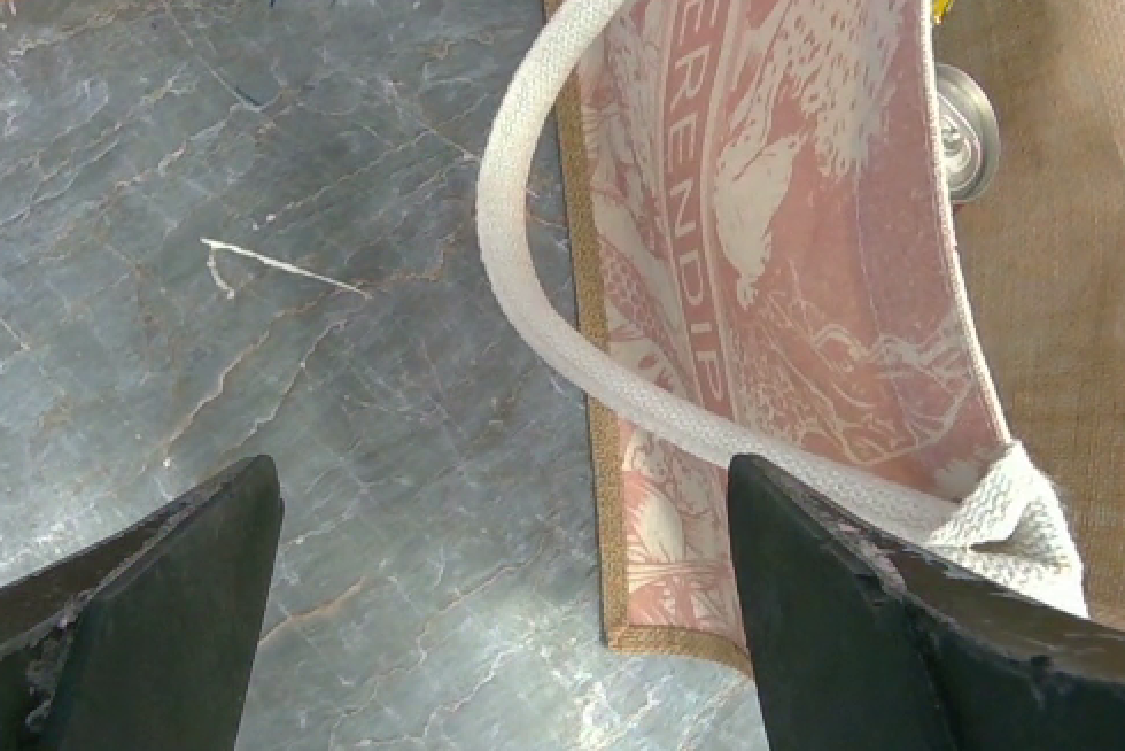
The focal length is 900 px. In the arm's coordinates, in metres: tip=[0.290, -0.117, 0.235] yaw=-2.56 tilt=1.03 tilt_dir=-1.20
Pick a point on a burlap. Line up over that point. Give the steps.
Burlap: at (1091, 28)
Spot straight below the gripper: (321, 462)
Error right in the image ~ 0.251 m
Error up in the image ~ 0.152 m
Image right, in the arm's axes = (cos(yaw), sin(yaw)) = (cos(-2.56), sin(-2.56)) = (-0.836, -0.549)
Image up, in the arm's axes = (-sin(yaw), cos(yaw)) = (0.549, -0.836)
Move = error right * image right + error up * image up = 0.251 * (-0.836, -0.549) + 0.152 * (0.549, -0.836) = (-0.126, -0.265) m
New position = tip + move = (0.290, -0.117) + (-0.126, -0.265) = (0.164, -0.382) m
Distance to move = sqrt((-0.126)**2 + (-0.265)**2) = 0.293 m
Lined up before moving (within 0.02 m)? 0.293 >= 0.02, so no
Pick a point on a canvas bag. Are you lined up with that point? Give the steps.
Canvas bag: at (802, 334)
Spot straight below the gripper: (321, 462)
Error right in the image ~ 0.097 m
Error up in the image ~ 0.032 m
Image right, in the arm's axes = (cos(yaw), sin(yaw)) = (cos(-2.56), sin(-2.56)) = (-0.836, -0.549)
Image up, in the arm's axes = (-sin(yaw), cos(yaw)) = (0.549, -0.836)
Move = error right * image right + error up * image up = 0.097 * (-0.836, -0.549) + 0.032 * (0.549, -0.836) = (-0.064, -0.080) m
New position = tip + move = (0.290, -0.117) + (-0.064, -0.080) = (0.226, -0.197) m
Distance to move = sqrt((-0.064)**2 + (-0.080)**2) = 0.102 m
Lined up (within 0.02 m)? 0.102 >= 0.02, so no
